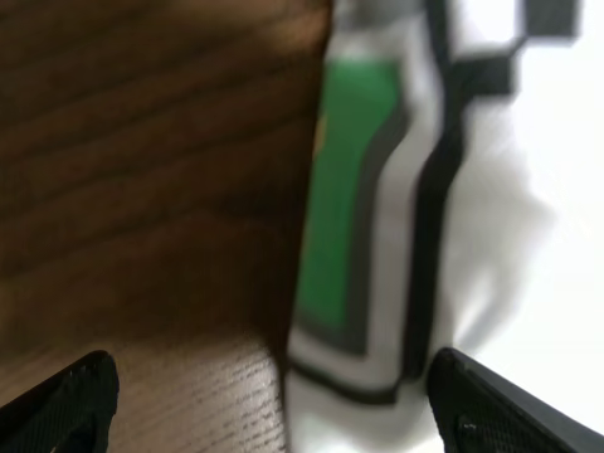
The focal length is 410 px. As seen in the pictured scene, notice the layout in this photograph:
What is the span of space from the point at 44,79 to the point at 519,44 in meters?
0.126

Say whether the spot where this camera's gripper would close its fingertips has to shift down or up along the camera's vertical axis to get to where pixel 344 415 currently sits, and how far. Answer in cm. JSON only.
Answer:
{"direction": "down", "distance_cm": 2.1}

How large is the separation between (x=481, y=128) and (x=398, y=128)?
0.076 ft

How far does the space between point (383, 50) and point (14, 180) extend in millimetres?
103

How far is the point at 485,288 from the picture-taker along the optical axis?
119mm

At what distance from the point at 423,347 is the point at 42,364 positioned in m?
0.107

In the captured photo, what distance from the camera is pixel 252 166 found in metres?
0.111

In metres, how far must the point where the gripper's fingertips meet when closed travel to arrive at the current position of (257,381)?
0.026

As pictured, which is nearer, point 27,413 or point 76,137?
point 27,413

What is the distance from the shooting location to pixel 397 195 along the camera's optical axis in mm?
114

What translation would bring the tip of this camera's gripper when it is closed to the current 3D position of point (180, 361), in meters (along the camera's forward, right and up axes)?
(0.019, -0.027, -0.005)

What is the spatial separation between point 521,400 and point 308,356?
0.194 feet

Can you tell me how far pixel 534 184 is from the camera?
119 millimetres

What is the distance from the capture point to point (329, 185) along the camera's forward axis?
11.2cm

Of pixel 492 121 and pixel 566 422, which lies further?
pixel 492 121

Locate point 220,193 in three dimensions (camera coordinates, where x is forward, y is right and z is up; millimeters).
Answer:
(110, -22, 9)

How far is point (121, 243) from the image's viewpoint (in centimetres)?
10.7

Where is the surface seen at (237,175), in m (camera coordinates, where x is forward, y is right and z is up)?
(0.110, -0.018, 0.014)

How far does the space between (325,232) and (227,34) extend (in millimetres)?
59

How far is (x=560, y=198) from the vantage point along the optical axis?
0.121 metres

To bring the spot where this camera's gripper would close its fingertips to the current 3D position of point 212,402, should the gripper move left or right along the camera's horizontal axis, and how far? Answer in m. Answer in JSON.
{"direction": "left", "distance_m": 0.019}

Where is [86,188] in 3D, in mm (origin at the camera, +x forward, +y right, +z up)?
(104, -57, 10)

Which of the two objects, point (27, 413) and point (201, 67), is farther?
point (201, 67)

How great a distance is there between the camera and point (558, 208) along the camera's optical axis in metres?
0.121

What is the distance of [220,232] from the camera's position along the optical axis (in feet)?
0.365
